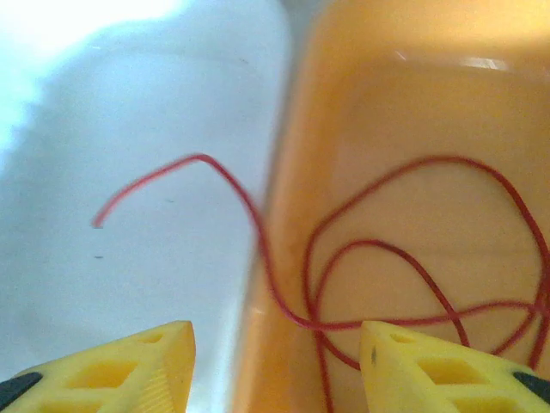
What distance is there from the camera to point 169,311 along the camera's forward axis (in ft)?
0.648

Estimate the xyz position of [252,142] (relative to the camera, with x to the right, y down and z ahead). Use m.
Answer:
(-0.013, -0.039, 0.198)

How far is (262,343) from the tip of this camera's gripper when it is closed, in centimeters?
9.1

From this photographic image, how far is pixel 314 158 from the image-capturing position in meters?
0.183

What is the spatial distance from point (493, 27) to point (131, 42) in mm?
202

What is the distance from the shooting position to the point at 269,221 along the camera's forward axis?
17.9 centimetres

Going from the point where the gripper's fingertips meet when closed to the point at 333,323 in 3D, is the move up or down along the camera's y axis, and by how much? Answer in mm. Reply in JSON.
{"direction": "down", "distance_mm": 26}

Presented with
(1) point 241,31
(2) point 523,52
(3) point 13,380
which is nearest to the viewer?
(3) point 13,380

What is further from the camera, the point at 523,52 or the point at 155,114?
the point at 155,114

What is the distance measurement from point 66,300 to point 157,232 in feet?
0.238

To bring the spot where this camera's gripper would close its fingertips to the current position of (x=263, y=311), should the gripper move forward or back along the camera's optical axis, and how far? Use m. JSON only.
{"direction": "forward", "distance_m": 0.085}

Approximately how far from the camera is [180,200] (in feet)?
0.663

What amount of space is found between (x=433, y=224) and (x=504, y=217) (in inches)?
1.41

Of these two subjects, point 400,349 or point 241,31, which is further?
point 241,31

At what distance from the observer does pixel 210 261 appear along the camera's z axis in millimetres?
196

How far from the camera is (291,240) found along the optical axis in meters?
0.182

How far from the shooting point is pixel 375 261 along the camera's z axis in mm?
183

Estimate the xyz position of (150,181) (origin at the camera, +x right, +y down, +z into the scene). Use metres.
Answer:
(-0.076, -0.017, 0.206)

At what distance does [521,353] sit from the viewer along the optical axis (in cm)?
16.7

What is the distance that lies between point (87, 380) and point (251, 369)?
0.405 ft

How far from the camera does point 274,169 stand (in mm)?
190

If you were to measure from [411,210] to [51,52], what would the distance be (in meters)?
0.220

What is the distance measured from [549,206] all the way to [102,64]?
10.60 inches

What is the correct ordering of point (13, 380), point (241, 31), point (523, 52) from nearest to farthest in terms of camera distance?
point (13, 380) < point (523, 52) < point (241, 31)

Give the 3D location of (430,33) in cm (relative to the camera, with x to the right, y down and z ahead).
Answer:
(7.7, -8.8, 16.6)

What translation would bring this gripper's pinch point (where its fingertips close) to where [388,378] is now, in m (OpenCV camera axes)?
(0.024, 0.001, -0.020)

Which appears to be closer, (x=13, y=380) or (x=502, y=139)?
(x=13, y=380)
